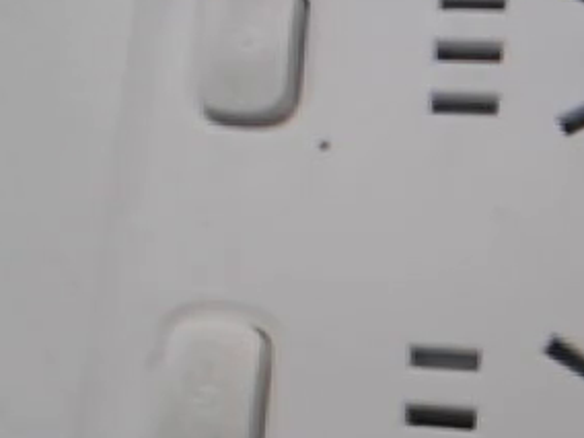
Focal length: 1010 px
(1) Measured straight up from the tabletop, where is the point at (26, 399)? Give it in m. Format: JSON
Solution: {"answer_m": 0.000}
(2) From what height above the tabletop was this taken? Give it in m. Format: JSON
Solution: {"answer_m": 0.136}
